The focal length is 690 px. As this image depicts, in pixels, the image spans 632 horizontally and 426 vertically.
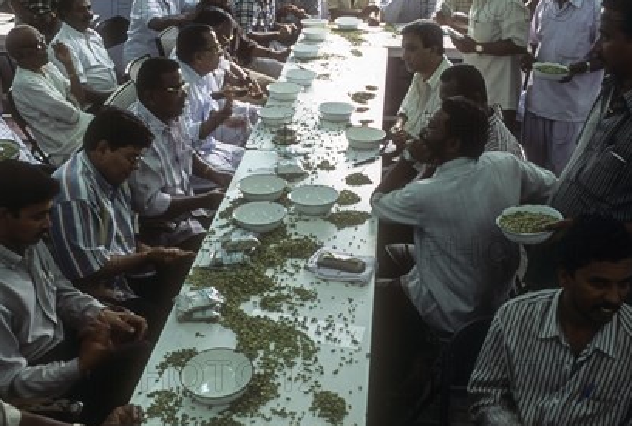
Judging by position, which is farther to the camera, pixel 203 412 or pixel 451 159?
pixel 451 159

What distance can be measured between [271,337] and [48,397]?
32.0 inches

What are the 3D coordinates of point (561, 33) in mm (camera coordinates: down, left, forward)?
(-1287, -1746, 4986)

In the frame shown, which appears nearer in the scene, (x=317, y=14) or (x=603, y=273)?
(x=603, y=273)

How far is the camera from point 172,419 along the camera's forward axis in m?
2.08

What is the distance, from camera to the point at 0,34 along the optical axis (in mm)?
6342

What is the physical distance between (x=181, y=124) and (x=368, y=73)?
189 centimetres

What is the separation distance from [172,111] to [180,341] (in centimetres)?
166

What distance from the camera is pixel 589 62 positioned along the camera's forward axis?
4.80 metres

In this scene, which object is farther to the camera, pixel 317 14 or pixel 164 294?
pixel 317 14

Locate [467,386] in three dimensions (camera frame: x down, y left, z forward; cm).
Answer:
(59, -51, 243)

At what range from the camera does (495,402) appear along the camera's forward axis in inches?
90.1

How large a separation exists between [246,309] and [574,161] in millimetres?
1574

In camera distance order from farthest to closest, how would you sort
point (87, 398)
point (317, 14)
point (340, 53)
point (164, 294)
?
point (317, 14) → point (340, 53) → point (164, 294) → point (87, 398)

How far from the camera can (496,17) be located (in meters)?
4.97

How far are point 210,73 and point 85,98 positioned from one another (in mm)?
1092

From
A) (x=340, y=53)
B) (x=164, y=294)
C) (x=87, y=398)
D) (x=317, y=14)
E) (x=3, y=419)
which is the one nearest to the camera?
(x=3, y=419)

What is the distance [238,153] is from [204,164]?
0.44m

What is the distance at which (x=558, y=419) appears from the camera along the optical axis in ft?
7.28

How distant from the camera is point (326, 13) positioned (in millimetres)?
7550

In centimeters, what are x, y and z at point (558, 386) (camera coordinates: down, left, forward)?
(53, -75, 222)

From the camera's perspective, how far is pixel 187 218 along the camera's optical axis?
380 cm

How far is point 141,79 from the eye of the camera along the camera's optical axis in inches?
143
